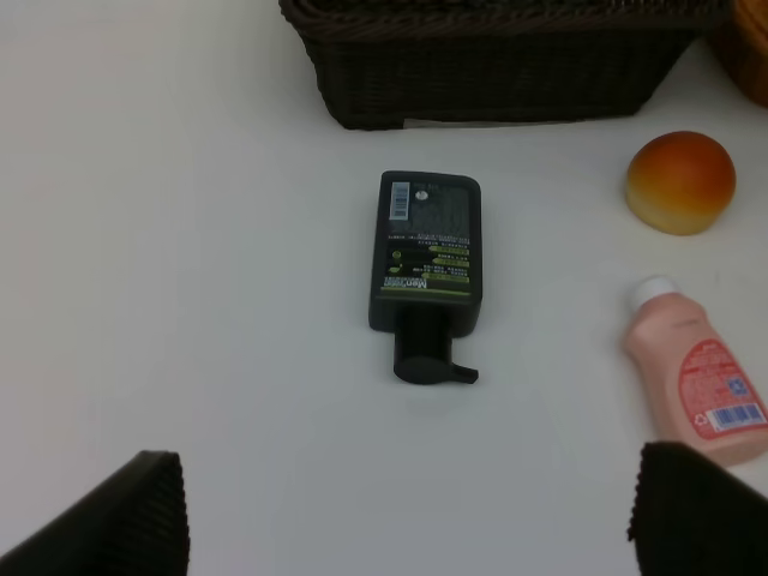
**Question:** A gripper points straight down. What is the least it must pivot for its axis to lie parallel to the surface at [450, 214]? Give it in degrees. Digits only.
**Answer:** 88

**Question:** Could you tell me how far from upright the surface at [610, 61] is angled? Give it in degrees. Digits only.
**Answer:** 9

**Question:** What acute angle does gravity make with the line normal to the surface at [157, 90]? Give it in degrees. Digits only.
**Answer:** 0

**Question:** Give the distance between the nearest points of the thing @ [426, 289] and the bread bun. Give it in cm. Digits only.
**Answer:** 11

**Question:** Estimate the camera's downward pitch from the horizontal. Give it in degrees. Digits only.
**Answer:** 55

